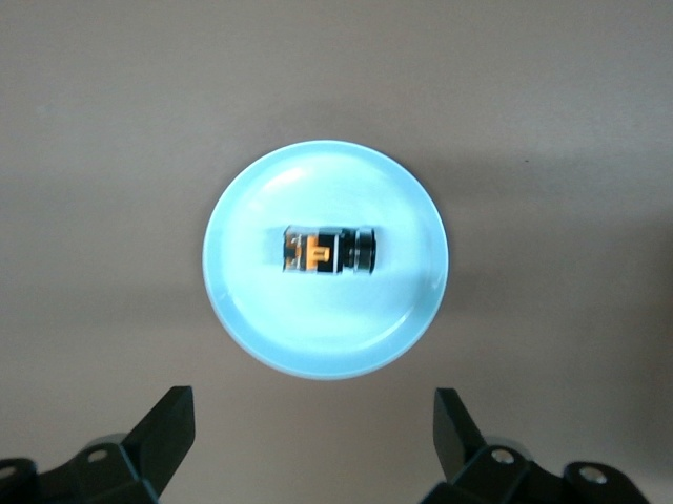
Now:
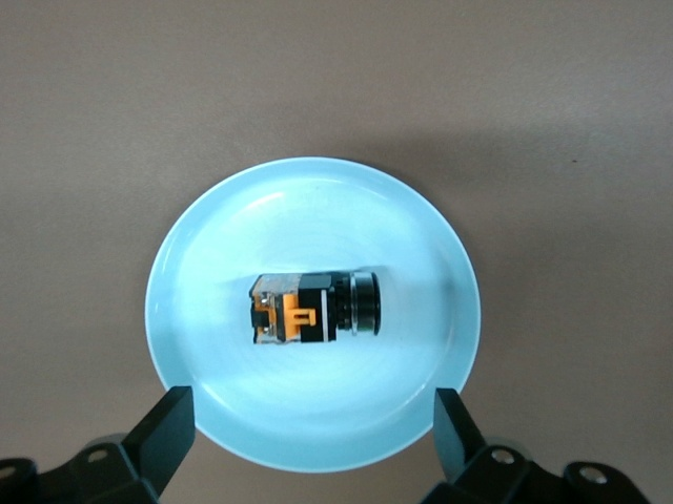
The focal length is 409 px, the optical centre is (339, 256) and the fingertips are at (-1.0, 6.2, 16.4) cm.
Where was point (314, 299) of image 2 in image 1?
[329, 241]
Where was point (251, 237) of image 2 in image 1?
[286, 197]
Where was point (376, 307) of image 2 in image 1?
[373, 253]
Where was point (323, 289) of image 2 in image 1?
[336, 234]
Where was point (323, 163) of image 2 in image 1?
[344, 146]
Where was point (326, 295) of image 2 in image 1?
[338, 239]
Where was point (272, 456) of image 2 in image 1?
[287, 360]
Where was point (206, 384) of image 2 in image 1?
[242, 303]
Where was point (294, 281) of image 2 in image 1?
[315, 229]
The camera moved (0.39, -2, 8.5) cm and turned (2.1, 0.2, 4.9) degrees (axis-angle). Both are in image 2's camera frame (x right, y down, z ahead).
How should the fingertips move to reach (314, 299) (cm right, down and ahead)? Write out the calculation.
In image 1: (329, 241)
Lens distortion: small
With the camera's turn undone = (329, 241) rotated by (-2.1, -0.2, -4.9) degrees = (327, 257)
Disparity in y = 257 − 299 = -42 px
Pixels from centre = 257 − 256 = 1 px
Depth = (focal length × move down − pixels from centre × move ahead) ÷ disparity = (409 × (-2) − 1 × 8.5) ÷ (-42) = (-818 − 8.5) ÷ (-42) = -826.5 ÷ (-42) = 19.7 cm
Right of the camera = (x − centre x) × depth ÷ focal length = (314 − 339) × 19.7 ÷ 409 = -1.2 cm
Down from the camera = (y − centre y) × depth ÷ focal length = (299 − 256) × 19.7 ÷ 409 = 2.1 cm
From the fingertips = (right, down, depth) − fingertips = (-1.2, 2.1, 19.7) − (-1.0, 6.2, 16.4) = (-0.2, -4.1, 3.3) cm
Would closing now pinch that exact spot? no
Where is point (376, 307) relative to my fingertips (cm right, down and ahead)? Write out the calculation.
In image 1: (373, 253)
Lens distortion: small
With the camera's turn undone = (373, 253) rotated by (-2.1, -0.2, -4.9) degrees = (372, 265)
Disparity in y = 265 − 307 = -42 px
Pixels from centre = 265 − 256 = 9 px
Depth = (focal length × move down − pixels from centre × move ahead) ÷ disparity = (409 × (-2) − 9 × 8.5) ÷ (-42) = (-818 − 76.5) ÷ (-42) = -894.5 ÷ (-42) = 21.3 cm
Right of the camera = (x − centre x) × depth ÷ focal length = (376 − 339) × 21.3 ÷ 409 = 1.9 cm
Down from the camera = (y − centre y) × depth ÷ focal length = (307 − 256) × 21.3 ÷ 409 = 2.7 cm
From the fingertips = (right, down, depth) − fingertips = (1.9, 2.7, 21.3) − (-1.0, 6.2, 16.4) = (2.9, -3.5, 4.9) cm
Would closing now pinch that exact spot? no
